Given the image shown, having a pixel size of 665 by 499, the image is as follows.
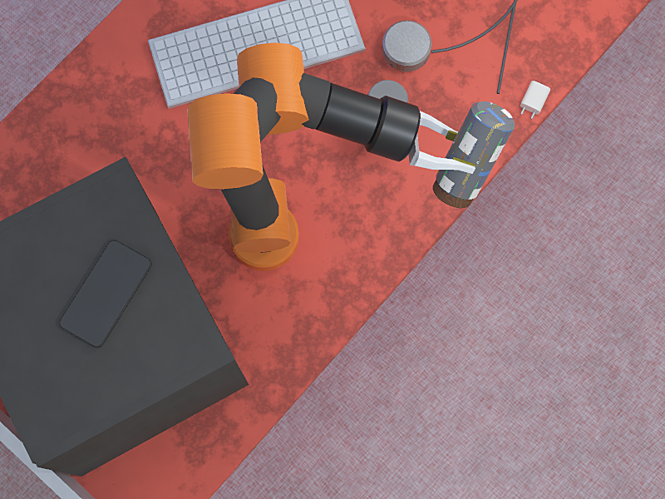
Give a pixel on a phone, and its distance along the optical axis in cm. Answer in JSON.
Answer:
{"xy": [105, 293], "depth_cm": 161.8}

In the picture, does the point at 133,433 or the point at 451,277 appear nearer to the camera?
the point at 133,433

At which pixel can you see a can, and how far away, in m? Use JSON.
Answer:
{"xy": [406, 46], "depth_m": 1.987}

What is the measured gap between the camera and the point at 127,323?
1.62 m

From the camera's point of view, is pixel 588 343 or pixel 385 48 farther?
pixel 588 343

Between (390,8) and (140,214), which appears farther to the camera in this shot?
(390,8)

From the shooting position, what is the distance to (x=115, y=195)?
166.0 cm

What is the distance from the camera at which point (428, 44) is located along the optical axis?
1.99 m

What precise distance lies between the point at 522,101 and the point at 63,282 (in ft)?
2.78

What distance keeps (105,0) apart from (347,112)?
1.56m

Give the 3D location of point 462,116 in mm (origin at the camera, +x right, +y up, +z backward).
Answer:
(225, 229, -1994)

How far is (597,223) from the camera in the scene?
9.098 feet

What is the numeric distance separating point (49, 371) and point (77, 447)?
11.3cm

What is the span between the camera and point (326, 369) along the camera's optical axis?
2.69 metres

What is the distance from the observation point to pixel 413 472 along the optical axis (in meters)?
2.63

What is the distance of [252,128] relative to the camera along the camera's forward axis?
4.705 ft

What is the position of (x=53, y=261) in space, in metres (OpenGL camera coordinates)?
(-0.396, -0.017, -1.637)

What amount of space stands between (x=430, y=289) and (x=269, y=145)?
870 millimetres

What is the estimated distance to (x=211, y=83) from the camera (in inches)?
78.45
